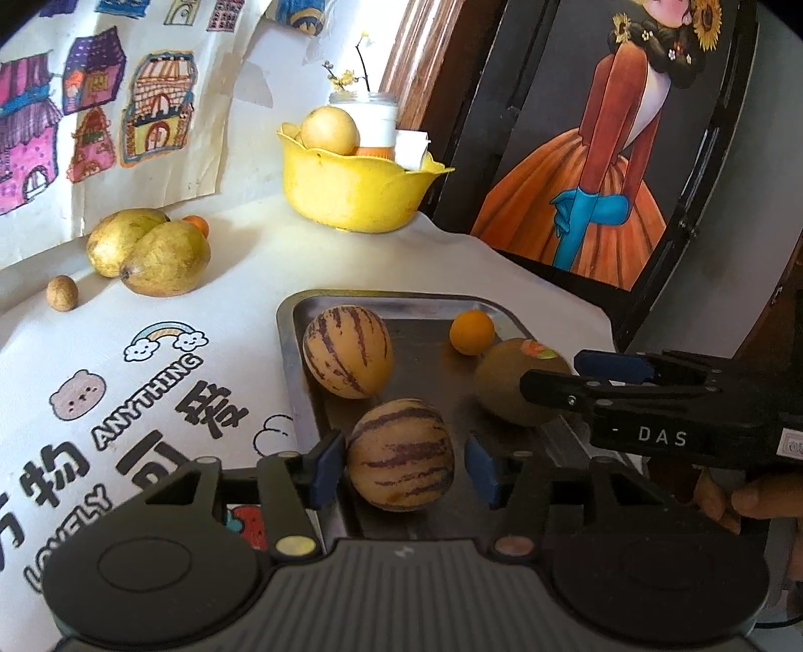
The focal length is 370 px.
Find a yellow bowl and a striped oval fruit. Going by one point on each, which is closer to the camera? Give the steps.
Yellow bowl: pixel (352, 193), depth ≈ 35.5 cm
Striped oval fruit: pixel (400, 454), depth ≈ 13.1 cm
Comparison: 13.1 < 35.5
Answer: striped oval fruit
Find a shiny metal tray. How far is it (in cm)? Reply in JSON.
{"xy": [430, 372], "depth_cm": 25.5}
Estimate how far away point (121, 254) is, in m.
0.212
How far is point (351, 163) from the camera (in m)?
0.323
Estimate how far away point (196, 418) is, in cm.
17.0
